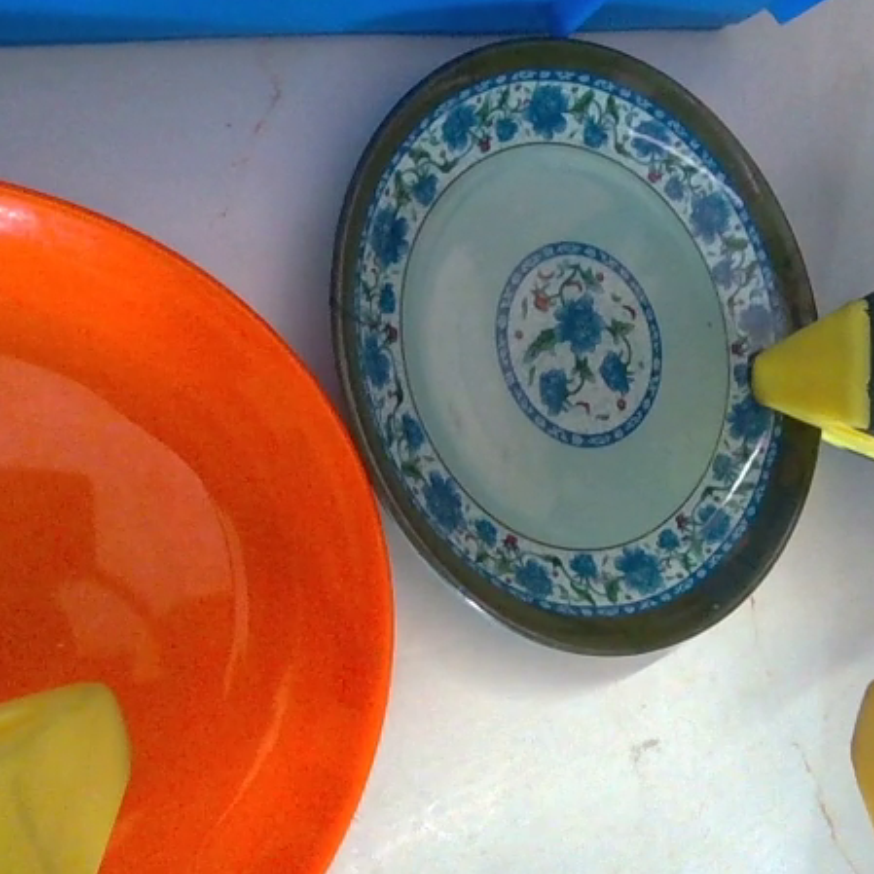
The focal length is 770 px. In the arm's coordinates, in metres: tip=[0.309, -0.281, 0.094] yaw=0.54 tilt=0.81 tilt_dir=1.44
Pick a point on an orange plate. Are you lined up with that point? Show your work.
Orange plate: pixel (88, 499)
Spot straight below the gripper: (308, 663)
Offset right in the picture ≈ -0.039 m
Offset up in the picture ≈ 0.030 m
Picture right, in the arm's axes = (cos(yaw), sin(yaw)) = (cos(0.54), sin(0.54)) = (0.858, 0.514)
Picture up, in the arm's axes = (-sin(yaw), cos(yaw)) = (-0.514, 0.858)
Move = offset right × picture right + offset up × picture up = -0.039 × (0.858, 0.514) + 0.030 × (-0.514, 0.858) = (-0.049, 0.006) m
Goal = tip + move = (0.309, -0.281) + (-0.049, 0.006) = (0.260, -0.275) m
Distance to move = √((-0.049)² + 0.006²) = 0.049 m
Lined up (within 0.02 m)? 0.049 ≥ 0.02, so no
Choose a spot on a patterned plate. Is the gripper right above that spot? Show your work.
Patterned plate: pixel (579, 339)
Spot straight below the gripper: (308, 663)
Offset right in the picture ≈ 0.073 m
Offset up in the picture ≈ 0.075 m
Picture right, in the arm's axes = (cos(yaw), sin(yaw)) = (cos(0.54), sin(0.54)) = (0.858, 0.514)
Picture up, in the arm's axes = (-sin(yaw), cos(yaw)) = (-0.514, 0.858)
Move = offset right × picture right + offset up × picture up = 0.073 × (0.858, 0.514) + 0.075 × (-0.514, 0.858) = (0.024, 0.102) m
Goal = tip + move = (0.309, -0.281) + (0.024, 0.102) = (0.333, -0.179) m
Distance to move = √(0.024² + 0.102²) = 0.105 m
Lined up (within 0.02 m)? 0.105 ≥ 0.02, so no
